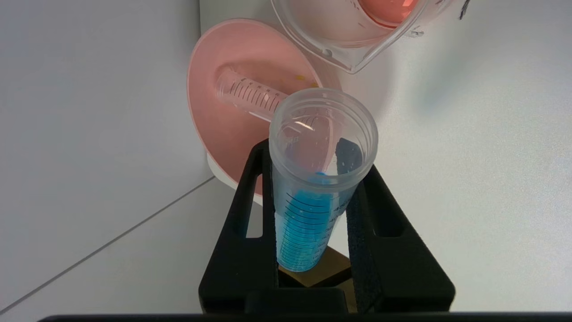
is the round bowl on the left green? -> No, the round bowl is pink.
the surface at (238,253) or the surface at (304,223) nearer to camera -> Looking at the surface at (238,253) and the surface at (304,223), the camera sits closer to the surface at (238,253).
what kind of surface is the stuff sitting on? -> It's a plain, smooth white surface.
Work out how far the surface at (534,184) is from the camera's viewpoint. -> In camera coordinates, the surface at (534,184) has a depth of 208 mm.
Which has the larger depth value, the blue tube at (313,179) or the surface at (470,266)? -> Comparing how far the blue tube at (313,179) and the surface at (470,266) are from the camera, the farther is the surface at (470,266).
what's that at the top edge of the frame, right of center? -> a clear beaker or jug with a pouring lip
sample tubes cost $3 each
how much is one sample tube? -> $3
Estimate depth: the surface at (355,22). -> The estimated depth of the surface at (355,22) from the camera is 209 mm.
